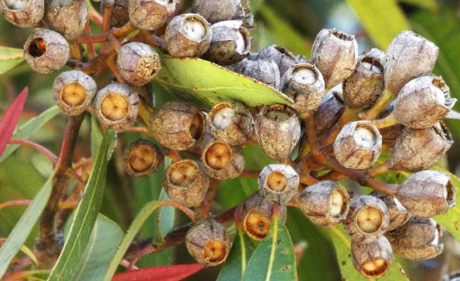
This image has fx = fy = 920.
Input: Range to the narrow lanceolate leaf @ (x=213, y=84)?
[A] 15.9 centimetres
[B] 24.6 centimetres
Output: [B]
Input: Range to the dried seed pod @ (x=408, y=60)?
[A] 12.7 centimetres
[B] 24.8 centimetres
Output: [B]
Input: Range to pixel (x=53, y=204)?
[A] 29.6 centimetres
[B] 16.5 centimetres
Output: [A]
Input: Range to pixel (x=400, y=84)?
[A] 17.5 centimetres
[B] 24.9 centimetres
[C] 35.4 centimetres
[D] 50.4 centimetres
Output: [B]
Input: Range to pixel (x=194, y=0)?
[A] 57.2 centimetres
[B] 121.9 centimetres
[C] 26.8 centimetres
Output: [C]
